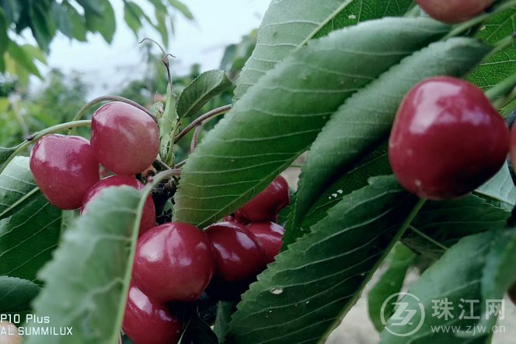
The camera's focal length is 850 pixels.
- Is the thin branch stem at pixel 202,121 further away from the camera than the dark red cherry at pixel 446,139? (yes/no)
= yes
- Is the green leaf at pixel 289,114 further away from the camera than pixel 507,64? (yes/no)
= no
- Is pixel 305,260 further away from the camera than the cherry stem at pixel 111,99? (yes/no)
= no
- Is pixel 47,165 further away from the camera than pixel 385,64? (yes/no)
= yes
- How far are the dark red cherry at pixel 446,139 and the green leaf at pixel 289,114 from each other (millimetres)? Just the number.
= 38
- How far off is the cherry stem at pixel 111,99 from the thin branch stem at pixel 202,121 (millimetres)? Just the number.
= 30
